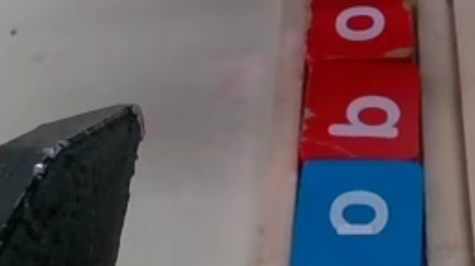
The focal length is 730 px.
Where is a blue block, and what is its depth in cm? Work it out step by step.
Location: (361, 207)
Edges: (296, 218), (422, 218)
Apparent size = 422 - 296 = 126 px
Physical size: about 2.9 cm
Distance from the camera = focal length * physical size / apparent size = 730 * 2.9 / 126 = 16.8 cm
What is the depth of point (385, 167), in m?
0.18
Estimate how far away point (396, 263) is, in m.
0.16
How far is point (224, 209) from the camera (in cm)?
18.4
